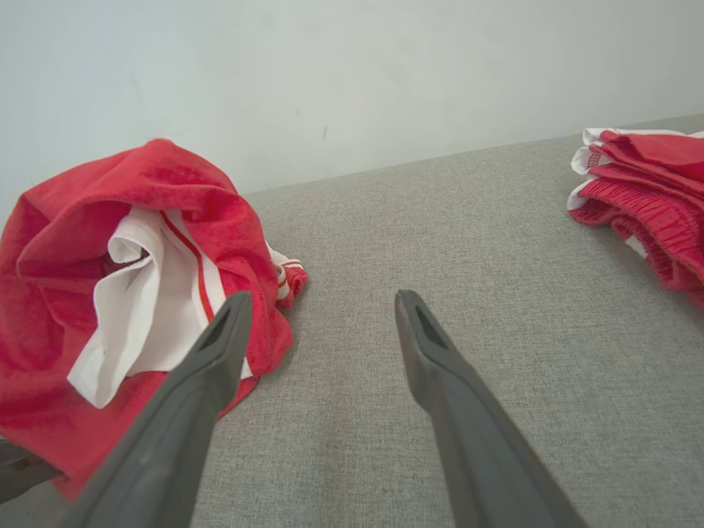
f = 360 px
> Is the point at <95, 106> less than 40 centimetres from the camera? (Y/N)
N
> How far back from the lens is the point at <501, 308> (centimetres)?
19.6 centimetres
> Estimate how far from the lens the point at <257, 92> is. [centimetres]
49.1 centimetres
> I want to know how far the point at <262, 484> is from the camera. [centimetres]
15.6 centimetres
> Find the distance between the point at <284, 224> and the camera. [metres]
0.312 metres
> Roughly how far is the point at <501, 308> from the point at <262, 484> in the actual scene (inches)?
5.7 inches
